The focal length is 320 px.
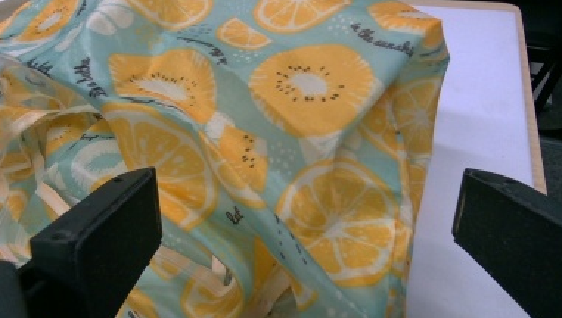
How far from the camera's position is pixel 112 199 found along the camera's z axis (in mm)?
69

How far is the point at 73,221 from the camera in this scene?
2.40 inches

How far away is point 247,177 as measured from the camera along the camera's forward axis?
0.393 ft

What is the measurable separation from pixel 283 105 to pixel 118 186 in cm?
6.6

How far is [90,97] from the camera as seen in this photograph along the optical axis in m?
0.109

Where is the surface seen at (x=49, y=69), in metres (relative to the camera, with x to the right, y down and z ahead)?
(-0.093, -0.036, 0.127)

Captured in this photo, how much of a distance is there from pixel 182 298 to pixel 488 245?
0.100 meters

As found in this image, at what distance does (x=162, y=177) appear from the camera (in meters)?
0.112

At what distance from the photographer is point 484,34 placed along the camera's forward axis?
0.326 metres

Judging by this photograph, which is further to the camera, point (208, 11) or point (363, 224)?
point (208, 11)

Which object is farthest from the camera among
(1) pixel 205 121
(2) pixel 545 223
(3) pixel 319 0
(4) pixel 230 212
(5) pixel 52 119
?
(5) pixel 52 119

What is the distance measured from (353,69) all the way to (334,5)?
4.5 cm

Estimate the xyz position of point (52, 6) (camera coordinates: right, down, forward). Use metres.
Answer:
(-0.139, -0.093, 0.192)

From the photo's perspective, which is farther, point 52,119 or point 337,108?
point 52,119

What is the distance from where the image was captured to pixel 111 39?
0.448 ft

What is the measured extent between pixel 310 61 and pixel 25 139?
19.8cm

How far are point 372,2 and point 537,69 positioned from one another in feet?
3.368

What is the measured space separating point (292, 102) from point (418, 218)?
108mm

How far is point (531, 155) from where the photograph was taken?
8.03 inches

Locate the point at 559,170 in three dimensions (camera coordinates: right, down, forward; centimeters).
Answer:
(87.7, 3.5, 101.2)

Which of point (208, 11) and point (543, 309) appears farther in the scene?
point (208, 11)

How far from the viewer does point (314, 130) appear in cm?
11.4

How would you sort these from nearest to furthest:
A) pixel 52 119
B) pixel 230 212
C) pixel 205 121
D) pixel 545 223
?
pixel 545 223
pixel 230 212
pixel 205 121
pixel 52 119
